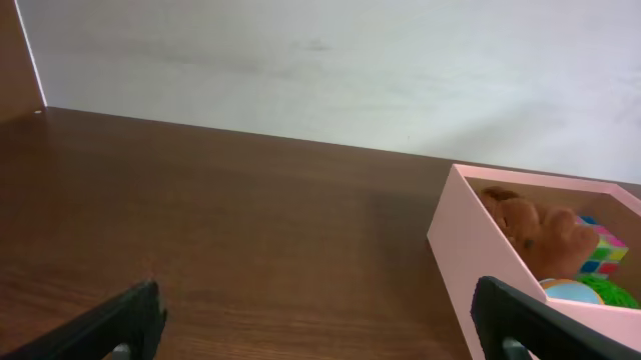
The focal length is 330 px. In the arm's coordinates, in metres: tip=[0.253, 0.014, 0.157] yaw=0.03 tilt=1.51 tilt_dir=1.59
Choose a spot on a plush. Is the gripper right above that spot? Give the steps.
Plush: at (555, 243)
Spot straight below the gripper: below the picture
Offset right in the picture ≈ 0.231 m
Offset up in the picture ≈ 0.166 m
Picture right, in the arm's axes = (cos(yaw), sin(yaw)) = (cos(0.03), sin(0.03)) = (1.000, 0.030)
Picture up, in the arm's axes = (-sin(yaw), cos(yaw)) = (-0.030, 1.000)
Move = offset right × picture right + offset up × picture up = 0.231 × (1.000, 0.030) + 0.166 × (-0.030, 1.000) = (0.226, 0.173) m
Goal = tip + move = (0.253, 0.014) + (0.226, 0.173) = (0.479, 0.187) m
Length of the move = √(0.226² + 0.173²) = 0.285 m
Lined up (within 0.02 m)? 0.285 ≥ 0.02, so no
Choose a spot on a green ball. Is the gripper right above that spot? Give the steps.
Green ball: at (617, 298)
Spot straight below the gripper: below the picture
Offset right in the picture ≈ 0.296 m
Offset up in the picture ≈ 0.143 m
Picture right, in the arm's axes = (cos(yaw), sin(yaw)) = (cos(0.03), sin(0.03)) = (1.000, 0.030)
Picture up, in the arm's axes = (-sin(yaw), cos(yaw)) = (-0.030, 1.000)
Move = offset right × picture right + offset up × picture up = 0.296 × (1.000, 0.030) + 0.143 × (-0.030, 1.000) = (0.292, 0.152) m
Goal = tip + move = (0.253, 0.014) + (0.292, 0.152) = (0.545, 0.166) m
Length of the move = √(0.292² + 0.152²) = 0.329 m
Lined up (within 0.02 m)? 0.329 ≥ 0.02, so no
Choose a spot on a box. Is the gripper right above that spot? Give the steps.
Box: at (475, 254)
Spot straight below the gripper: below the picture
Offset right in the picture ≈ 0.152 m
Offset up in the picture ≈ 0.155 m
Picture right, in the arm's axes = (cos(yaw), sin(yaw)) = (cos(0.03), sin(0.03)) = (1.000, 0.030)
Picture up, in the arm's axes = (-sin(yaw), cos(yaw)) = (-0.030, 1.000)
Move = offset right × picture right + offset up × picture up = 0.152 × (1.000, 0.030) + 0.155 × (-0.030, 1.000) = (0.147, 0.160) m
Goal = tip + move = (0.253, 0.014) + (0.147, 0.160) = (0.400, 0.174) m
Length of the move = √(0.147² + 0.160²) = 0.217 m
Lined up (within 0.02 m)? 0.217 ≥ 0.02, so no
